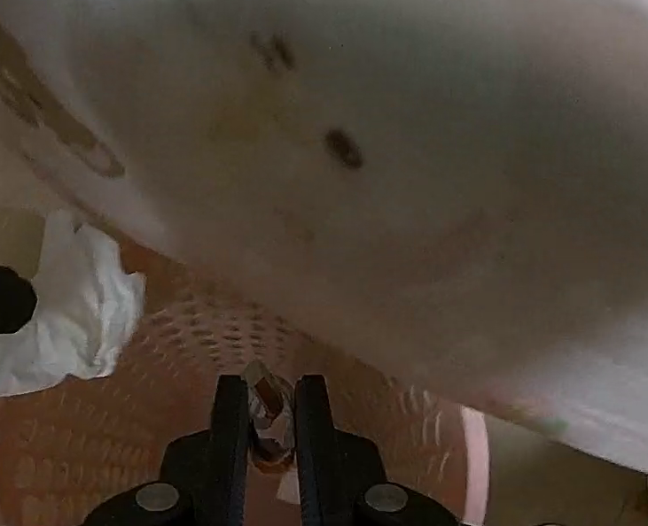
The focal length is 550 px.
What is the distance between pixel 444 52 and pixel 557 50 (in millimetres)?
12

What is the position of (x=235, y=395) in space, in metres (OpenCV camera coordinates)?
(-0.019, 0.028, 0.113)

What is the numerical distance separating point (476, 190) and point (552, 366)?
49 millimetres

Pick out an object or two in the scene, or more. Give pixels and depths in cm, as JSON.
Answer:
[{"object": "small reddish-brown scrap", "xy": [269, 407], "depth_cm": 13.5}, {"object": "basket", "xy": [60, 451], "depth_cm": 27.0}, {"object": "cloth", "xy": [538, 96], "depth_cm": 4.9}]

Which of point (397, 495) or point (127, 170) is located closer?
point (397, 495)

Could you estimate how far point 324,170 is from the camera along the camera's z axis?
0.080 metres

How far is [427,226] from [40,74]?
0.286ft

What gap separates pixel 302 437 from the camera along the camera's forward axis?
0.330ft

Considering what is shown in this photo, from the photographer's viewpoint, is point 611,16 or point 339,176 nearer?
point 611,16

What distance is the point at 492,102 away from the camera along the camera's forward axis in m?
0.052

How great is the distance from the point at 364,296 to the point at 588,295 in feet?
0.184

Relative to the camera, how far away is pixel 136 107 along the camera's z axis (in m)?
0.093

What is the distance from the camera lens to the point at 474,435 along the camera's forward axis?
232mm

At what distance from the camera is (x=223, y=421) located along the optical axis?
102mm

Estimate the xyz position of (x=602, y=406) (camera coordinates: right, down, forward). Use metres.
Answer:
(0.058, 0.030, 0.100)

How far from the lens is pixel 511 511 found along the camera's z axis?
15.70 inches

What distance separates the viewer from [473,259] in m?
0.080

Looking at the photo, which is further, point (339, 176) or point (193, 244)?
point (193, 244)
